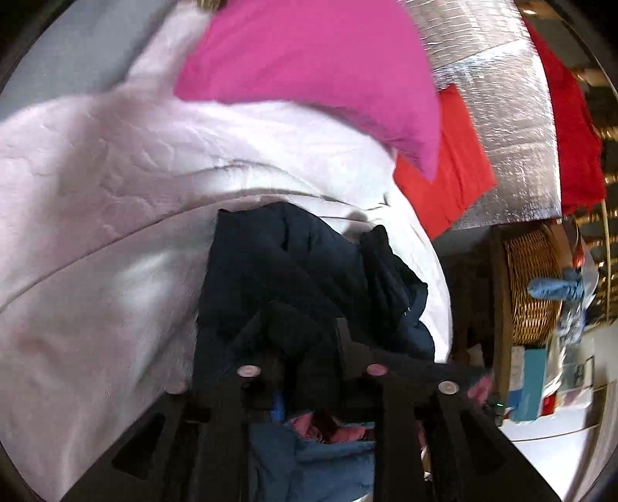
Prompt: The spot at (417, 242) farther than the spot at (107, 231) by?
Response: 420 mm

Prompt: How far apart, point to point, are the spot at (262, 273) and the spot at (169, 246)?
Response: 77 mm

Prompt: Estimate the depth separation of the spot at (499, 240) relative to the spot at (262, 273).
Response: 554 mm

